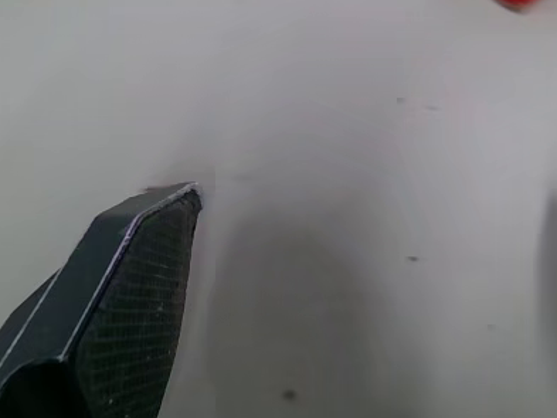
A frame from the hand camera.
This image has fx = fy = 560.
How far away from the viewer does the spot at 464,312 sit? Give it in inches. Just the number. 4.0
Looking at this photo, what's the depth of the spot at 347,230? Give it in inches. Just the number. 4.4
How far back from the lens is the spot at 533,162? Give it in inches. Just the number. 4.6
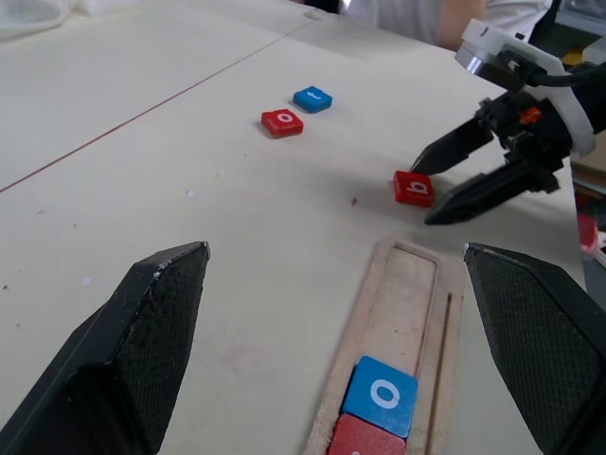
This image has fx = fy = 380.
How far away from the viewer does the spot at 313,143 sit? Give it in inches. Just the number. 12.9
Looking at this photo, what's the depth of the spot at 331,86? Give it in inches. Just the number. 16.4
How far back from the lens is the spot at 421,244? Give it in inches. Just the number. 10.3
